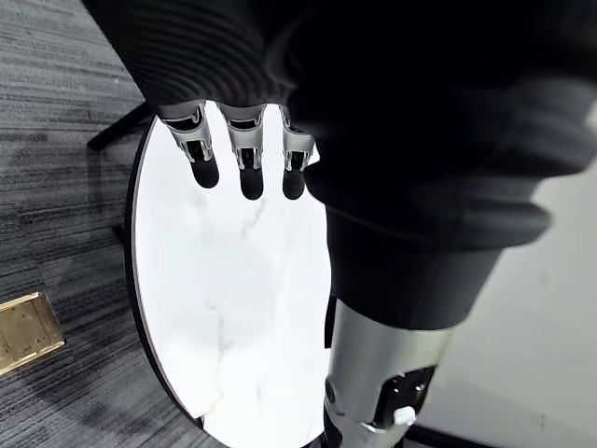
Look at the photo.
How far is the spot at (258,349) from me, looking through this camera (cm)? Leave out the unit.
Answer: 43.9
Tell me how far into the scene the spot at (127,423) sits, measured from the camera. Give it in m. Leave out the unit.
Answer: 0.686
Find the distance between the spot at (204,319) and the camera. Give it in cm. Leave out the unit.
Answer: 36.1
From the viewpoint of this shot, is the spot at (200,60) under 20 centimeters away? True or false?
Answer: true
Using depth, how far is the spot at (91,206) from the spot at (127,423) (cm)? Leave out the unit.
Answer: 52.9
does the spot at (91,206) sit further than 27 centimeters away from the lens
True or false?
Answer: true
